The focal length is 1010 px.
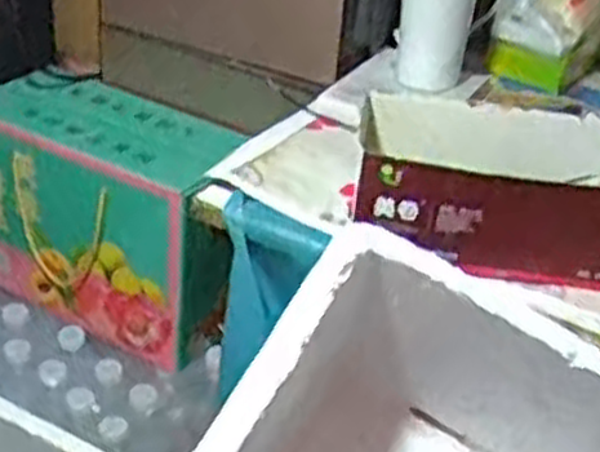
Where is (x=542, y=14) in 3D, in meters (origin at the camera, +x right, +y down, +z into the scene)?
(0.256, -0.223, 1.079)

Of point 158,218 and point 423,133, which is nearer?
point 423,133

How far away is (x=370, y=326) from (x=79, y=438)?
37.7 cm

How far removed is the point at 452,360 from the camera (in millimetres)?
772

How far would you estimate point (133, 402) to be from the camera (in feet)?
3.60

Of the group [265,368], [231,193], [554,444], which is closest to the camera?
[265,368]

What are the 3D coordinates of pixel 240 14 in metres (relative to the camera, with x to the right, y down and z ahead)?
(-0.061, -0.218, 1.056)

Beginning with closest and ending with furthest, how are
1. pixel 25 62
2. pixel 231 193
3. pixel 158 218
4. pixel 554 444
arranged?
pixel 554 444 < pixel 231 193 < pixel 158 218 < pixel 25 62

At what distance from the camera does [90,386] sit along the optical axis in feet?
3.61

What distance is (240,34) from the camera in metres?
1.06

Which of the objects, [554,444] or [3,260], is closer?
[554,444]

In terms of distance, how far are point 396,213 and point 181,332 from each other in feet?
1.31

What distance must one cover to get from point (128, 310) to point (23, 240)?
15.7cm

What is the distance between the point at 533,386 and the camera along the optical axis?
28.97 inches

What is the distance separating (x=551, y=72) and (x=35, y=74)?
592 mm

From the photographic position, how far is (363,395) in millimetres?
839

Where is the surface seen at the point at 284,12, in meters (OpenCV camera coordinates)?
(-0.016, -0.216, 1.037)

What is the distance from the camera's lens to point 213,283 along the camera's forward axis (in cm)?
106.5

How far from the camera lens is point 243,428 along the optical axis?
24.66 inches

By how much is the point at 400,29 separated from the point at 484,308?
0.46m

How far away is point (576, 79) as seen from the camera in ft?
3.65

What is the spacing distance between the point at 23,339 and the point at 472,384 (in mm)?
606

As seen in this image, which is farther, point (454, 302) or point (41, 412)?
point (41, 412)
